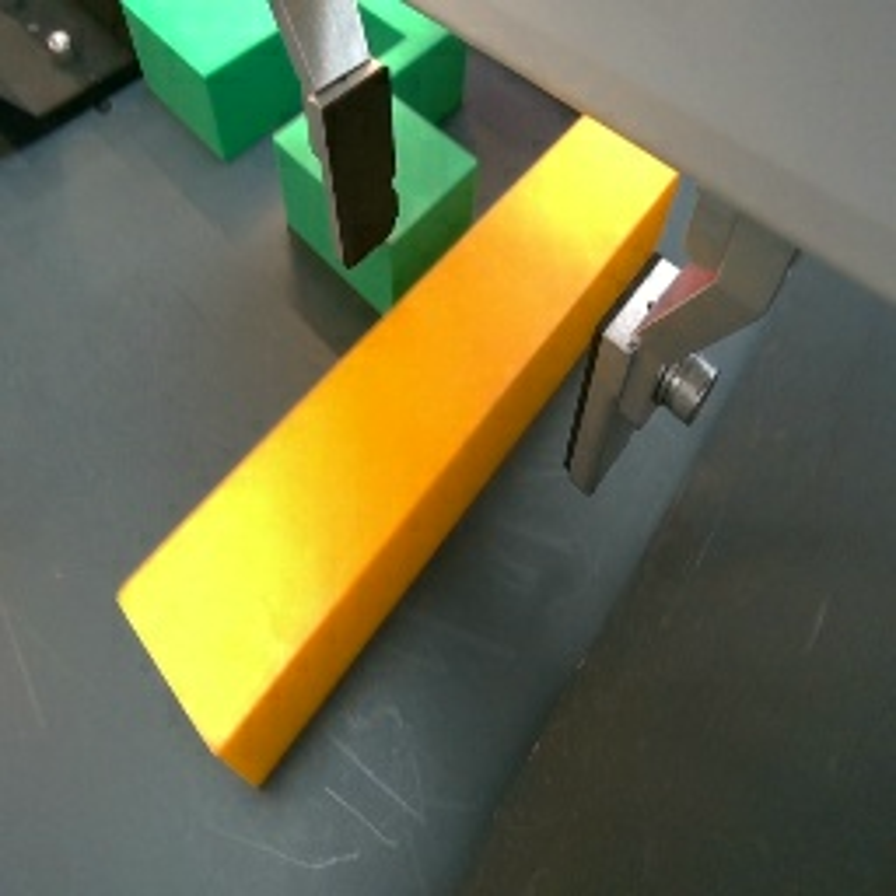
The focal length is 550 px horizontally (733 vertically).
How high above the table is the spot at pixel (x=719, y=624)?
3.2 cm.
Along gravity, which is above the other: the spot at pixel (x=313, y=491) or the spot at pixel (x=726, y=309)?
The spot at pixel (x=726, y=309).
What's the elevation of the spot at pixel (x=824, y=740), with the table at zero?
5.1 cm.
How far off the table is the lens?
15.3 cm.
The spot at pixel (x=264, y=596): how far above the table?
3.6 cm.
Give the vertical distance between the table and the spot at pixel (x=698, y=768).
3.8 cm.
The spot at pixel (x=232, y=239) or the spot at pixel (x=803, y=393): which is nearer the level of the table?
The spot at pixel (x=232, y=239).
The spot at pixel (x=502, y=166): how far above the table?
0.0 cm.
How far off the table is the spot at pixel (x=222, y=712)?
3.6 cm.
